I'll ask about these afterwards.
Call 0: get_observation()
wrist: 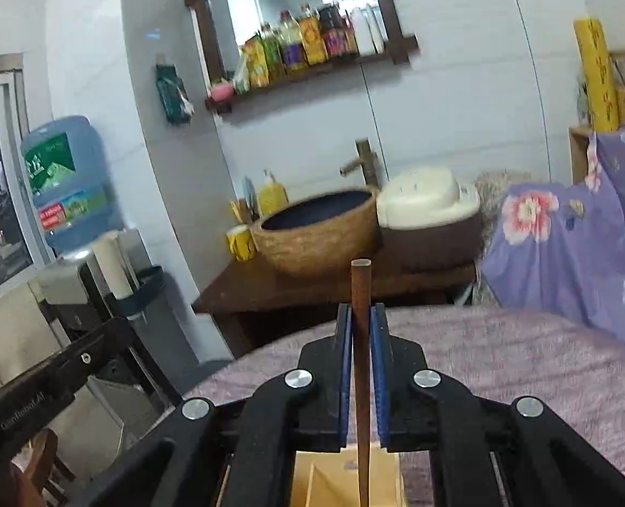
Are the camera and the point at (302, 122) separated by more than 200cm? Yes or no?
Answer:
No
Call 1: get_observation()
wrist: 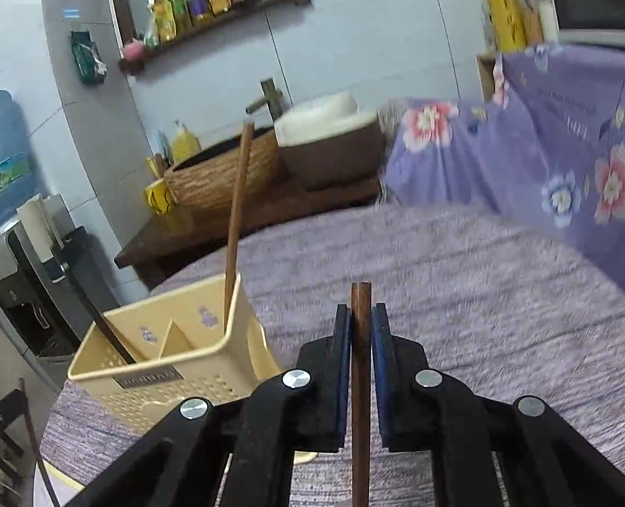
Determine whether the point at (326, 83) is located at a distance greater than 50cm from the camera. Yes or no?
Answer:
Yes
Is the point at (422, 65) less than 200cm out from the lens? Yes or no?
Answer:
Yes
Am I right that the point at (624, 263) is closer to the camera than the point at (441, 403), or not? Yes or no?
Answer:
No
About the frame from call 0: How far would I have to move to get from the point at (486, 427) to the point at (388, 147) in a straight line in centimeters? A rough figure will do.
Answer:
110
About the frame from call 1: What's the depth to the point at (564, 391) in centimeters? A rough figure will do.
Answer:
19
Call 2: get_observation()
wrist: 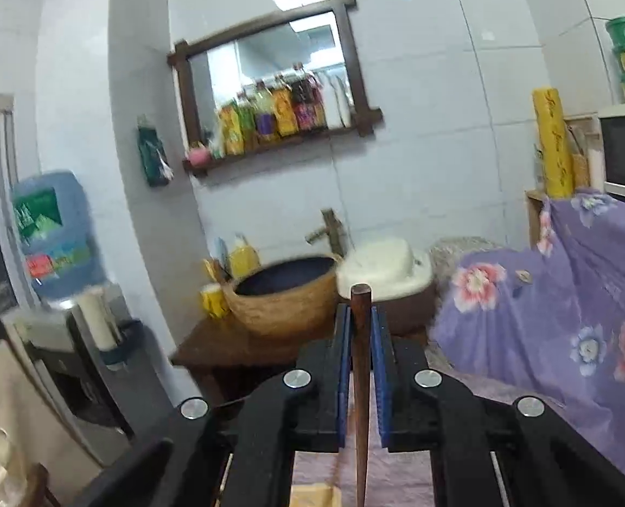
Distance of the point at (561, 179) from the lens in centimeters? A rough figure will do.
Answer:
81
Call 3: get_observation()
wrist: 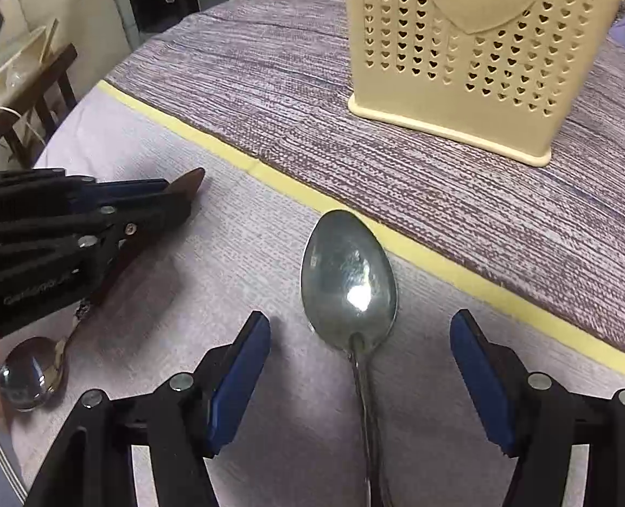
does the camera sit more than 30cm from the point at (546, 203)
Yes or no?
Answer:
No
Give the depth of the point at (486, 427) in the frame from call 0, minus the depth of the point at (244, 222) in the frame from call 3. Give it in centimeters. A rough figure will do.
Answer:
-10
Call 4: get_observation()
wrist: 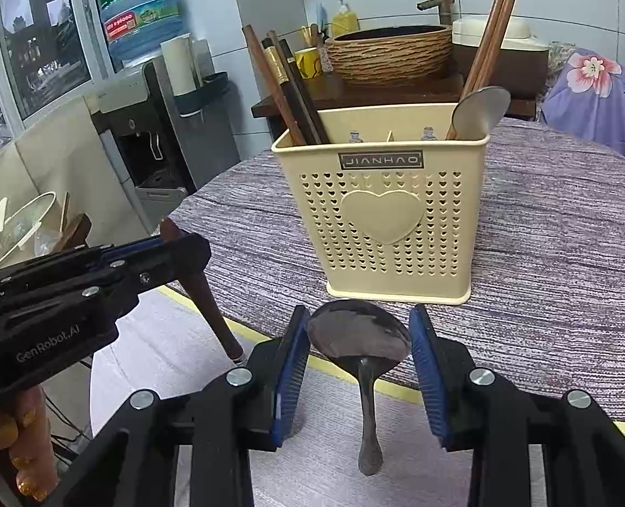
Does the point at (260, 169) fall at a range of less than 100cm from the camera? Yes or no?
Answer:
Yes
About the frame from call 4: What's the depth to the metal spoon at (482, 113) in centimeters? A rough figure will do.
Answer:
15
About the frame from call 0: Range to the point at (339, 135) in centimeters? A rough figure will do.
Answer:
109
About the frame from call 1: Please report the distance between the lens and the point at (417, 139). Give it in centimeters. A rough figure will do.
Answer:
68
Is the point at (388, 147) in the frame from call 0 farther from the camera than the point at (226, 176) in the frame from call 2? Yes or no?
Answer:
No
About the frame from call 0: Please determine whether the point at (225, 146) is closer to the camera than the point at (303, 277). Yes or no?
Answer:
No
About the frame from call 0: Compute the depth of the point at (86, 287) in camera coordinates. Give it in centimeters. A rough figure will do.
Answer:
77
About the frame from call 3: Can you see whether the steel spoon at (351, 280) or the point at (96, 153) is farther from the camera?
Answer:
point at (96, 153)
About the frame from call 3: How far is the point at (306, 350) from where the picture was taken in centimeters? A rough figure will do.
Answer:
13
